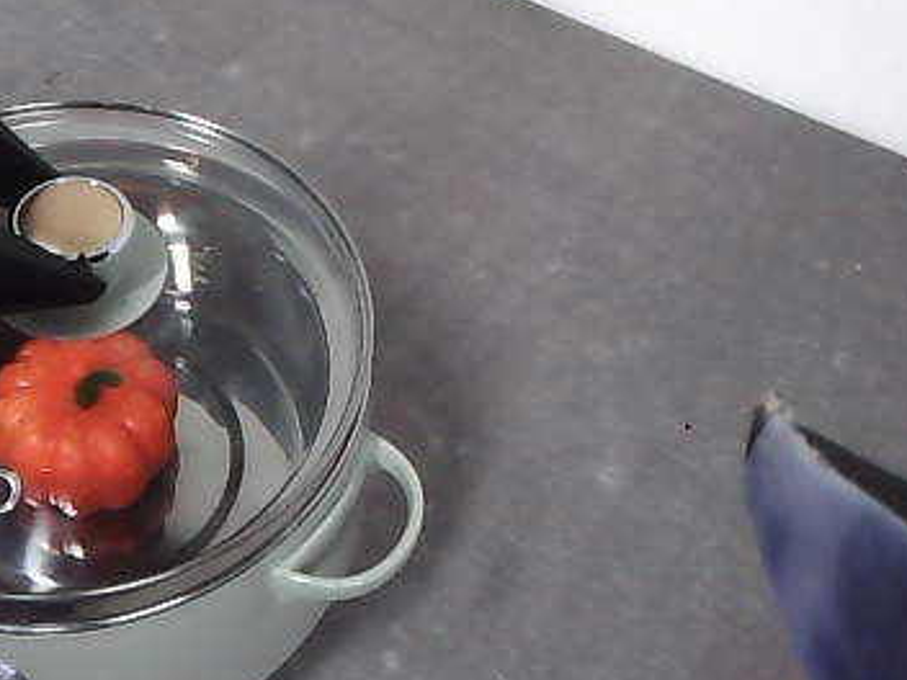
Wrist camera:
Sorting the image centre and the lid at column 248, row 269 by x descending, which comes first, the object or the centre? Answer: The centre.
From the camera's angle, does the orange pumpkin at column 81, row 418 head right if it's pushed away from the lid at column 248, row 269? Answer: No.
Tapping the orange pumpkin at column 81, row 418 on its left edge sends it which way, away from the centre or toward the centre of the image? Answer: Toward the centre.
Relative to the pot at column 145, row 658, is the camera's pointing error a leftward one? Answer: No.
